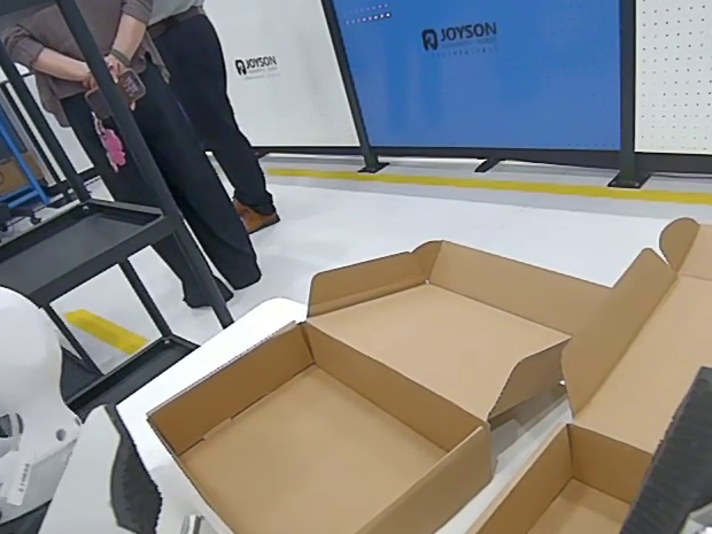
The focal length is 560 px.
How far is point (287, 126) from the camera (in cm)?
314.0
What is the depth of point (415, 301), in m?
0.710
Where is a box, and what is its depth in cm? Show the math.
Location: (325, 457)
Opposite edges: (230, 528), (401, 375)
Size in the image = √((401 - 230)² + (528 - 375)²) = 229 px
Actual size ≈ 21.4 cm
Depth = focal length × actual size / size in the image = 560 × 21.4 / 229 = 52.3 cm
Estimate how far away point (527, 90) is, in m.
2.170
